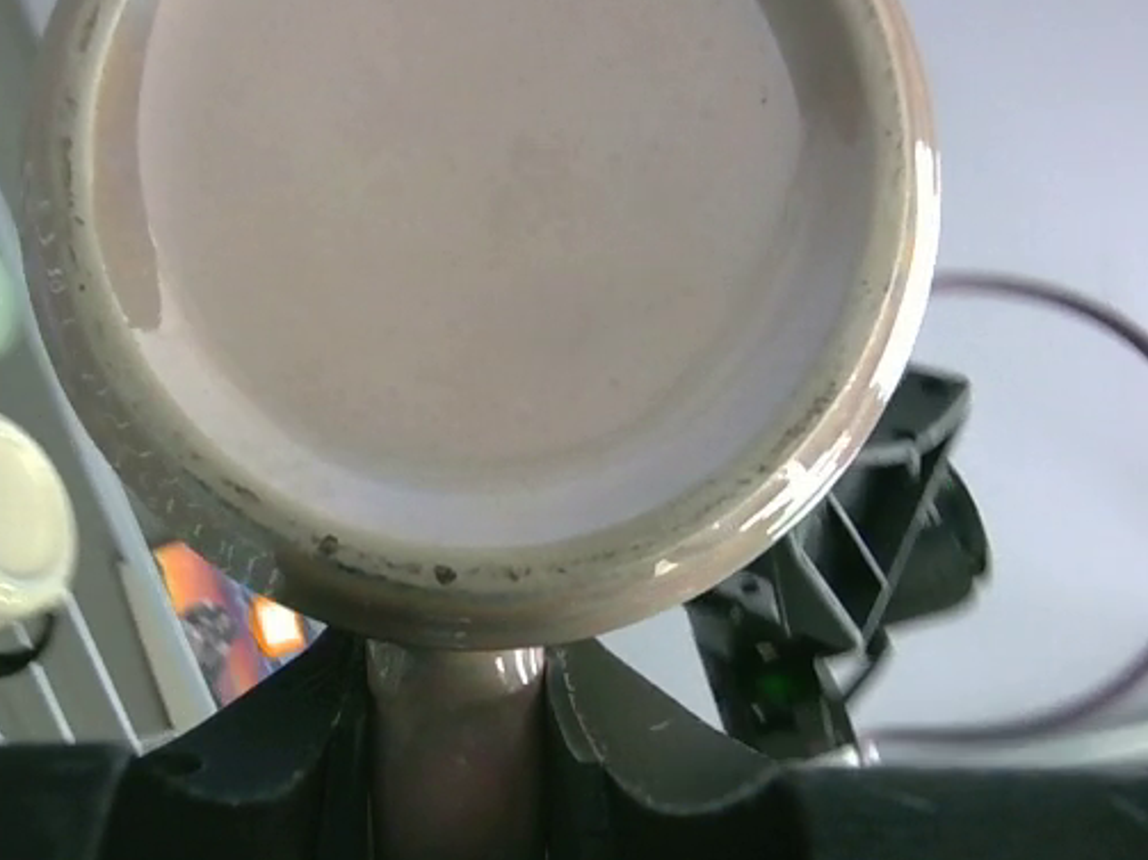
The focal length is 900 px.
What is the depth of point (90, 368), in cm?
7.4
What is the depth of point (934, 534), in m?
0.346
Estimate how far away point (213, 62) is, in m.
0.073
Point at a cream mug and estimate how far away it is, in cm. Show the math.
Position in the image: (478, 263)
Opposite edges: (33, 288), (927, 288)
Apparent size = 927 − 33 = 894 px
Physical size ≈ 7.4 cm
Depth = focal length × physical size ÷ apparent size = 900 × 7.4 ÷ 894 = 7.4 cm
